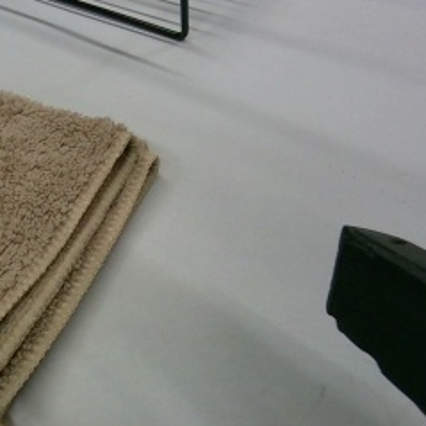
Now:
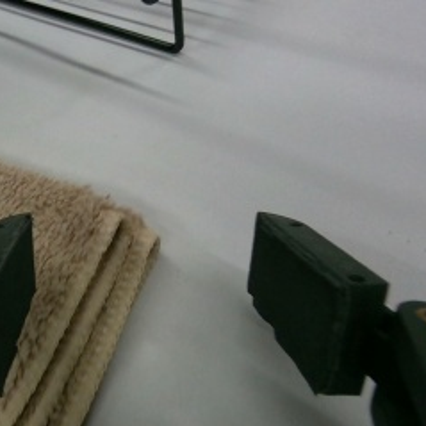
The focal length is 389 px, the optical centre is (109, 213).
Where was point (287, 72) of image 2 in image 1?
[268, 56]
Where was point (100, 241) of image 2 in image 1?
[115, 151]
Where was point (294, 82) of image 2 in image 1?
[273, 64]
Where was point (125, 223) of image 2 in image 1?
[133, 142]
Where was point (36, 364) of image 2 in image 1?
[64, 230]
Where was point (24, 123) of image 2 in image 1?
[56, 86]
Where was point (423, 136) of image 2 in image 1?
[364, 103]
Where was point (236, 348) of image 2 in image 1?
[211, 236]
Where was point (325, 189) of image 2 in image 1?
[287, 136]
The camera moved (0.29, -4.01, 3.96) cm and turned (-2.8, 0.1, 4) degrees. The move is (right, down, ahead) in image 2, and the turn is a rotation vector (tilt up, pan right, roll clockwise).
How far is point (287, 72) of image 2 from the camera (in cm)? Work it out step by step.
In image 1: (268, 56)
Lens distortion: small
Without the rotation = (268, 56) rotated by (2.8, -0.1, -4) degrees = (258, 23)
Parallax in y = 23 − 72 = -49 px
Pixels from centre = 23 − 213 = -190 px
Depth = (focal length × move down − pixels from centre × move ahead) / parallax = (389 × (-4.01) − (-190) × 3.96) / (-49) = (-1559.89 − (-752.4)) / (-49) = -807.49 / (-49) = 16.5 cm
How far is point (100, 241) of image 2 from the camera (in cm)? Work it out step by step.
In image 1: (115, 151)
Lens distortion: small
Without the rotation = (115, 151) rotated by (2.8, -0.1, -4) degrees = (109, 131)
Parallax in y = 131 − 241 = -110 px
Pixels from centre = 131 − 213 = -82 px
Depth = (focal length × move down − pixels from centre × move ahead) / parallax = (389 × (-4.01) − (-82) × 3.96) / (-110) = (-1559.89 − (-324.72)) / (-110) = -1235.17 / (-110) = 11.2 cm
